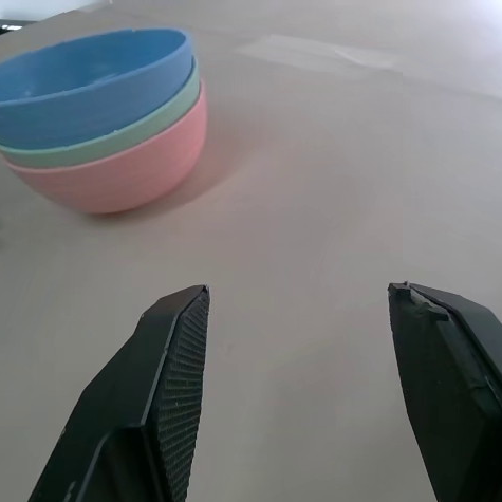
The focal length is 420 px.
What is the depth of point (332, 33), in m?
0.46
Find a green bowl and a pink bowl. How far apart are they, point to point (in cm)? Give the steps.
Green bowl: pixel (96, 148), depth ≈ 22.2 cm
Pink bowl: pixel (130, 179), depth ≈ 24.0 cm
Offset across the image ≈ 1.9 cm
Depth offset = 24.0 - 22.2 = 1.8 cm
Straight-line distance = √(offset across the image² + depth offset²) = √(1.9² + 1.8²) = 2.6 cm
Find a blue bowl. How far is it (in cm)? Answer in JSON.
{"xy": [63, 94], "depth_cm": 20.3}
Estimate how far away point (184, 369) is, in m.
0.07
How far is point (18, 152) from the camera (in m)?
0.23
